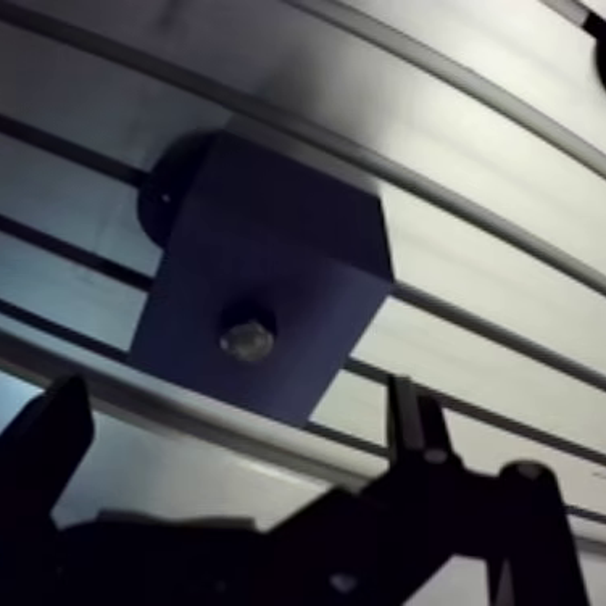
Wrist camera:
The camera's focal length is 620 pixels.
Can I get the width of the dark blue block in cm? Digits only. Answer: 7.4
How far off is the dark blue block from whoever took this picture in cm? Digits only. Answer: 20.1
